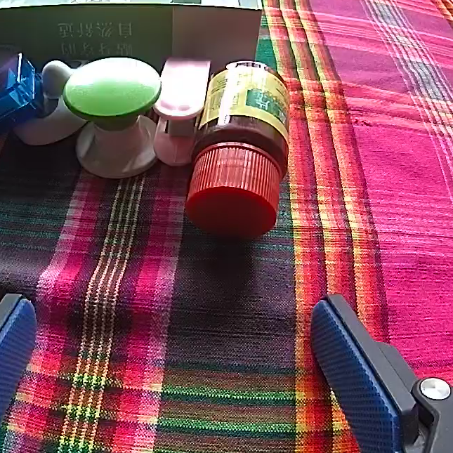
Which side of the image has the green lid in it, right or left?

left

To put the green lid dead centre, is aiming the camera a bit more to the left the correct fix?

yes

